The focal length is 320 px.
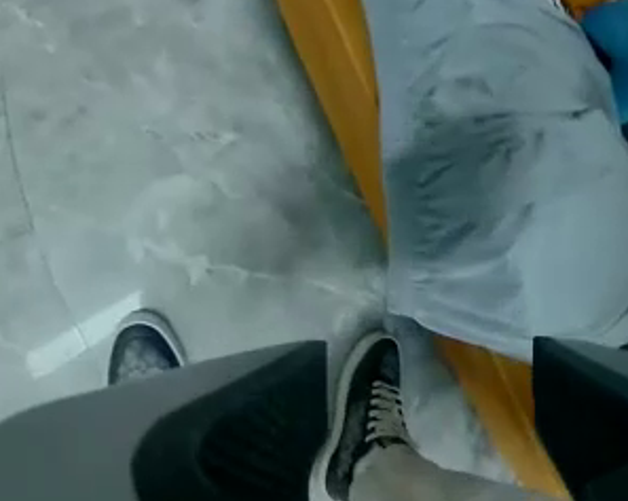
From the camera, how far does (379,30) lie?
7.98 inches

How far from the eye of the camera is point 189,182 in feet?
1.595

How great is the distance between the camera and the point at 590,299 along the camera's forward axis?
0.731 ft

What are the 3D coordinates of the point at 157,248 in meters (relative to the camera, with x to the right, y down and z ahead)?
(-0.219, 0.002, 0.466)

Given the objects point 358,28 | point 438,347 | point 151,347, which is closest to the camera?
point 358,28

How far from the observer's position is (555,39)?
0.723 ft

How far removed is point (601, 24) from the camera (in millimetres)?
292

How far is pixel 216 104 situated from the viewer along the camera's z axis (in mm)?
505

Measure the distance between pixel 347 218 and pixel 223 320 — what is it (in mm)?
266

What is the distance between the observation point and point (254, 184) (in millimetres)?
525

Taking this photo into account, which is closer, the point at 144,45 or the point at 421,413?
the point at 144,45

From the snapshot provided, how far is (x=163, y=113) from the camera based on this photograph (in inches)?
18.66

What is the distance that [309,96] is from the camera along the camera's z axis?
1.873 feet

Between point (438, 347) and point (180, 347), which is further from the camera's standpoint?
point (438, 347)

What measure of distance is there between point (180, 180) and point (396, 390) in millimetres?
457

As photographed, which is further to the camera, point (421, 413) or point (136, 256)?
point (421, 413)

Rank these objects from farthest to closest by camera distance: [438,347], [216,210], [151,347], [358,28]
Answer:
[438,347] → [216,210] → [151,347] → [358,28]

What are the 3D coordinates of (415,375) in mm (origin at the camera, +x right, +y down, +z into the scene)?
(188, 256, 617)

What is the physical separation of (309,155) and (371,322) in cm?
32.1

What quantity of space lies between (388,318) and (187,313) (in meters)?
0.340

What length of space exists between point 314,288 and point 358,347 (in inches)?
5.10

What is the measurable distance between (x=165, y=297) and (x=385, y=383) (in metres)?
0.347

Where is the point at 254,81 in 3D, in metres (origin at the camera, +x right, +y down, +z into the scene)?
(-0.117, -0.286, 0.532)
